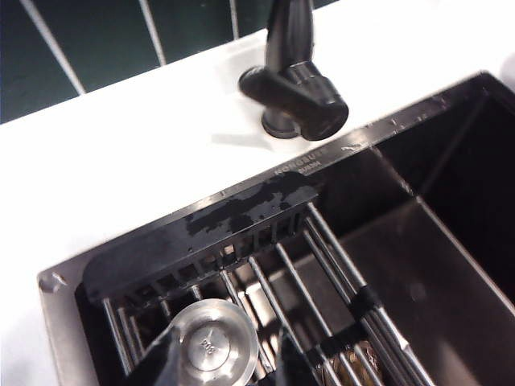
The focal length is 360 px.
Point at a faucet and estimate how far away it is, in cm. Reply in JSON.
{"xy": [294, 89], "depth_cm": 24.5}
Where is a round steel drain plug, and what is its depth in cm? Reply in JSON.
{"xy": [211, 346], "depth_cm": 31.8}
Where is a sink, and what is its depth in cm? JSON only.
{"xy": [306, 165], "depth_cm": 35.5}
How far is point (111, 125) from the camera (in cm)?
36.1
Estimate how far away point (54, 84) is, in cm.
31.2
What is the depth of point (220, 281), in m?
0.377
